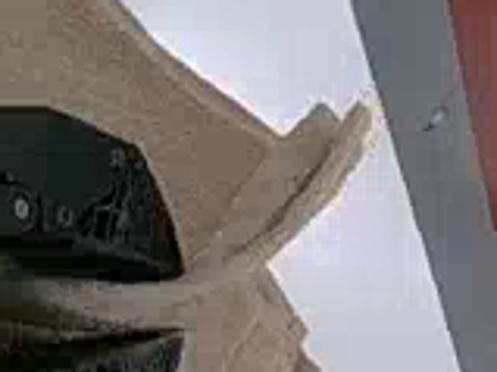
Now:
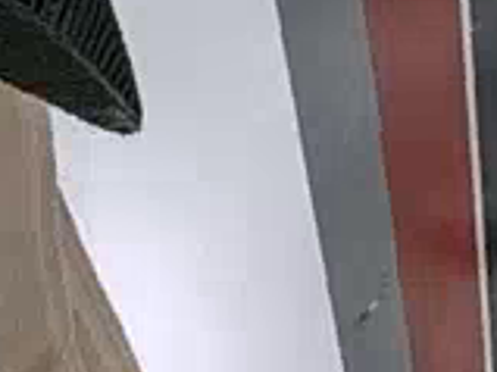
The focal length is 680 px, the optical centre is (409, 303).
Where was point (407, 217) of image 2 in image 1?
[468, 16]
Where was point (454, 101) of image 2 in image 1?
out of view
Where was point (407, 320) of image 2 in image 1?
[477, 133]
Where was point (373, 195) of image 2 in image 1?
out of view
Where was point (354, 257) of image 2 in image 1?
[413, 63]
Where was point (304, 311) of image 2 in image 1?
out of view
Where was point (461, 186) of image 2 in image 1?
out of view
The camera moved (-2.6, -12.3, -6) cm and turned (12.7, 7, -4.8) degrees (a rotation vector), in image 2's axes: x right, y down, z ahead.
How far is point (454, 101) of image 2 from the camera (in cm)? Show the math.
Same point in image 1: out of view, so can't triangulate
Estimated depth ≈ 295.9 cm
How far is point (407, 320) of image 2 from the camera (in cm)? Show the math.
Same point in image 1: (477, 133)
Lens distortion: small
Without the rotation = (477, 133) rotated by (-12.7, -7, 4.8) degrees = (400, 290)
Shift in y = 290 - 320 = -30 px
Pixels from centre = 290 - 303 = -13 px
Depth = (focal length × move down - pixels from centre × move ahead) / shift = (680 × (-12.3) - (-13) × (-6)) / (-30) = (-8364 - 78) / (-30) = -8442 / (-30) = 281.4 cm
